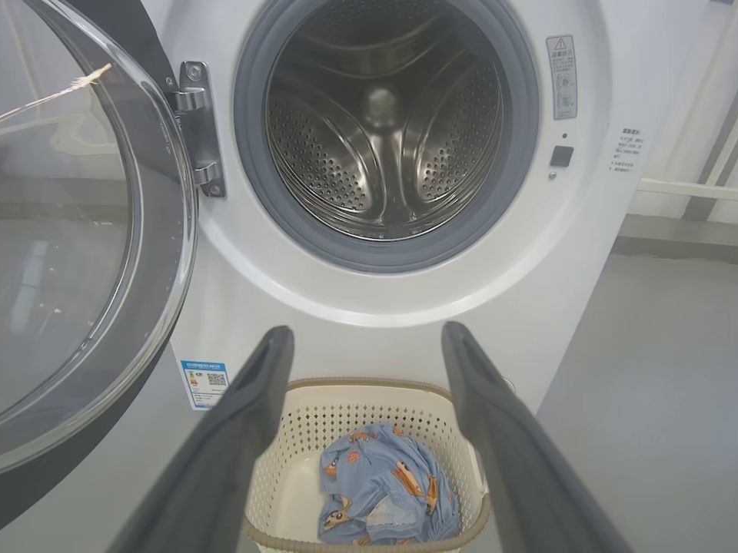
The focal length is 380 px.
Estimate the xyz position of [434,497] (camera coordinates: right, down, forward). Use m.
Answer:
(0.078, 0.263, 0.448)

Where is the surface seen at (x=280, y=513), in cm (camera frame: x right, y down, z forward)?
(-11.9, 32.0, 51.0)

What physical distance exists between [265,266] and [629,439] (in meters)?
0.651

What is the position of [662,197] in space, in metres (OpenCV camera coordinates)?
(1.108, -0.297, 1.368)

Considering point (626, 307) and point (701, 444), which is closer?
point (701, 444)

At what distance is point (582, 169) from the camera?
42.2 centimetres

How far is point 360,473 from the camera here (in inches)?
18.28

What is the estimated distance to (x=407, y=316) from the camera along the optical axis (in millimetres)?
524

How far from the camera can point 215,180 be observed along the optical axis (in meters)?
0.424

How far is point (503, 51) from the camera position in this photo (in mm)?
360

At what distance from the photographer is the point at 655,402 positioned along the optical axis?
2.261 feet

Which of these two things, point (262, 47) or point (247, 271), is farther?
point (247, 271)

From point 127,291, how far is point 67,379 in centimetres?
7.9

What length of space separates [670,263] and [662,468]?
2.943 ft

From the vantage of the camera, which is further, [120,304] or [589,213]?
[589,213]

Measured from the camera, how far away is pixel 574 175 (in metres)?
0.428

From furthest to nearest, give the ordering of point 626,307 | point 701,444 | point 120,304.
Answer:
point 626,307 > point 701,444 > point 120,304

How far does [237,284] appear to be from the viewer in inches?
18.93

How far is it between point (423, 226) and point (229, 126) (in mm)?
265

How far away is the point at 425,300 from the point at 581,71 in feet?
1.043

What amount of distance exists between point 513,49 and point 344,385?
0.455 metres

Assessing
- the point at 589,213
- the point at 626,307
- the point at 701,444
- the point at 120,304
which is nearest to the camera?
the point at 120,304

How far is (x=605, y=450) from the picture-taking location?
1.965 ft
